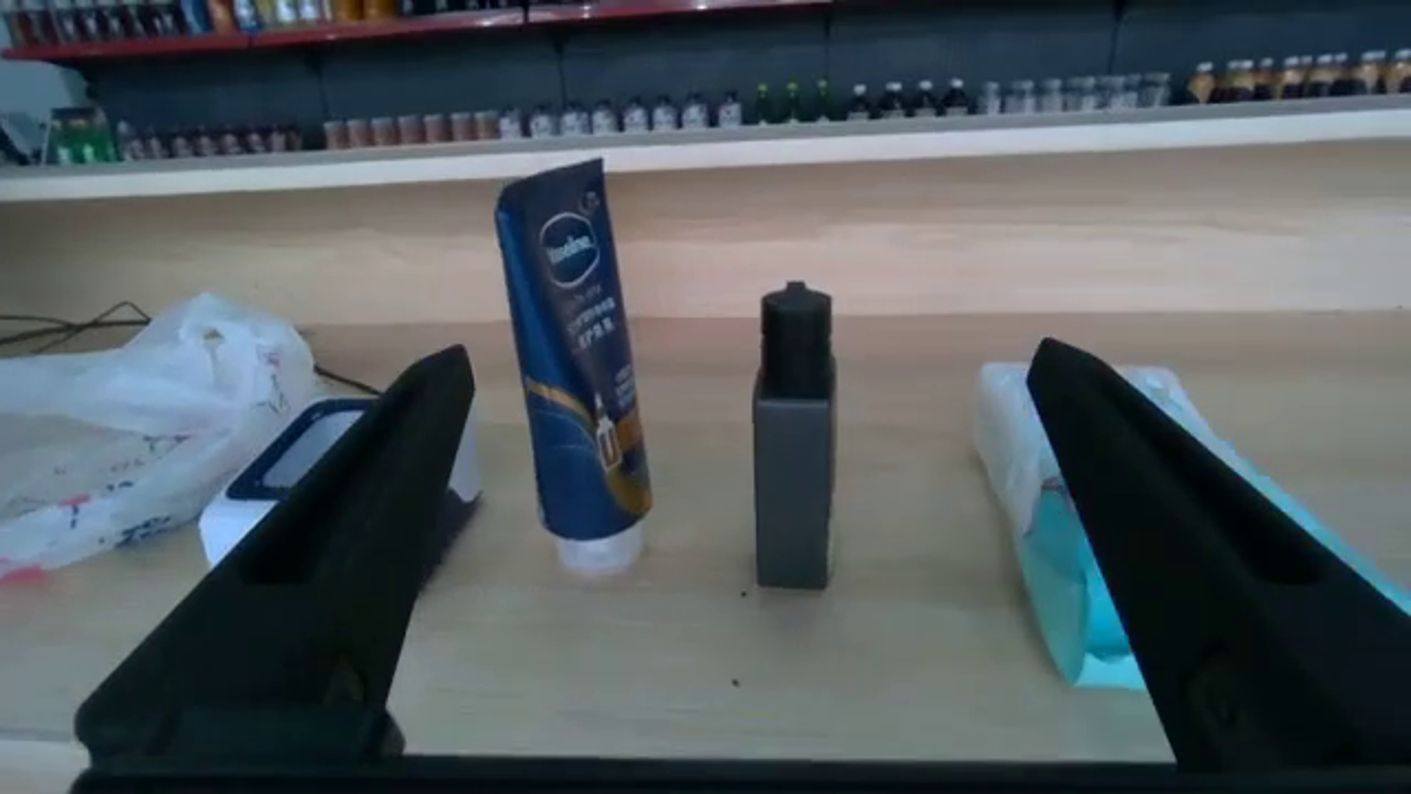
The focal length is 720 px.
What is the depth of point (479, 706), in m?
0.34
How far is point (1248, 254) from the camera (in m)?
0.65
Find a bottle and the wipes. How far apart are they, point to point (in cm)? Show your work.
Bottle: at (796, 451), depth ≈ 33.9 cm
Wipes: at (1054, 561), depth ≈ 33.5 cm
Difference across the image ≈ 13.2 cm
Depth difference = 33.9 - 33.5 = 0.4 cm
Distance = sqrt(difference across the image^2 + depth difference^2) = sqrt(13.2^2 + 0.4^2) = 13.2 cm
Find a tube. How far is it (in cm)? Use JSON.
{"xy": [578, 362], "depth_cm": 31.6}
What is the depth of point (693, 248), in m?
0.69
